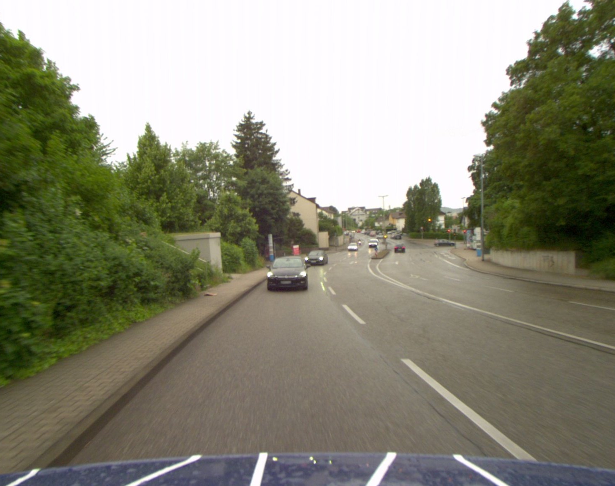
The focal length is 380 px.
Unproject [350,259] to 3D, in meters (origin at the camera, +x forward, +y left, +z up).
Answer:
(50.77, -5.10, -2.21)

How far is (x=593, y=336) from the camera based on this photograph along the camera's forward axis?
26.0 ft

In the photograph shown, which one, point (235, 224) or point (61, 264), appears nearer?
point (61, 264)

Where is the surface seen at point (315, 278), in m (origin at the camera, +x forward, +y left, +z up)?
(24.20, -0.28, -2.30)

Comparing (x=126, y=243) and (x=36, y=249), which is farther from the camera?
(x=126, y=243)

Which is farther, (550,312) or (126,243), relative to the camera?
(550,312)

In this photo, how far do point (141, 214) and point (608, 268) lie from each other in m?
19.4

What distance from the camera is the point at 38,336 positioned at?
4678 millimetres

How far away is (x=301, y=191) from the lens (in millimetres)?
79583

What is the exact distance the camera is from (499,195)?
61.8 metres

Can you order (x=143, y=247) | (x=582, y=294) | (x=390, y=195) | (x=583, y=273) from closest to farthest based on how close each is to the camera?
(x=143, y=247), (x=582, y=294), (x=583, y=273), (x=390, y=195)

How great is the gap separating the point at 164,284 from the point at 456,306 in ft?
28.4

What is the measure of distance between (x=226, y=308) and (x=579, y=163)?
1765 cm

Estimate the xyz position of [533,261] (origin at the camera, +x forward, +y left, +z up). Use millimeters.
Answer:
(25499, -13776, -1256)

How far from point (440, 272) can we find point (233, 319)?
22.4 m

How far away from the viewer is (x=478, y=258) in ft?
150

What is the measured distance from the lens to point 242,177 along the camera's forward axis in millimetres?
46702

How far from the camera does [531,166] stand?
19569 mm

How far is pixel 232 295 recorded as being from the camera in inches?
567

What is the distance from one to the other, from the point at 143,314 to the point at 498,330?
8083 millimetres

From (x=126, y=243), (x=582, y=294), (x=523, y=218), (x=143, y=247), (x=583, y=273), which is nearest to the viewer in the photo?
(x=126, y=243)

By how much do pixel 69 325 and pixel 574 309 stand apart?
12.7 meters

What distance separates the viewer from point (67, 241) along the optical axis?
20.4 ft
